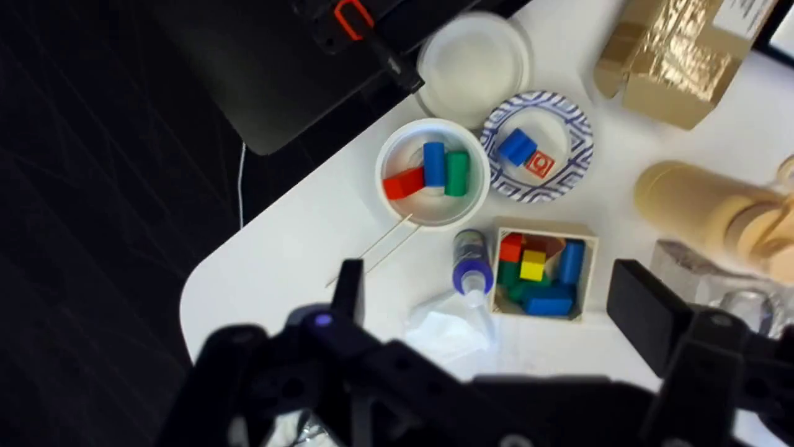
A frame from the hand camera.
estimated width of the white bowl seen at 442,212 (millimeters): 159
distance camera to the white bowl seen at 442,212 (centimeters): 67
